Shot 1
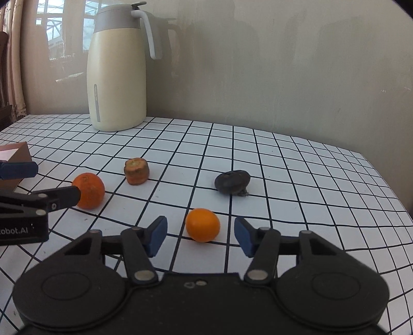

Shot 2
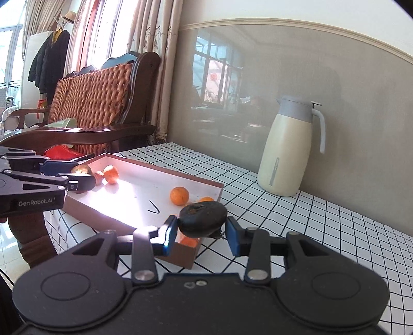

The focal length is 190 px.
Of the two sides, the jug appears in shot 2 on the right.
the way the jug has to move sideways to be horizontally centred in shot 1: right.
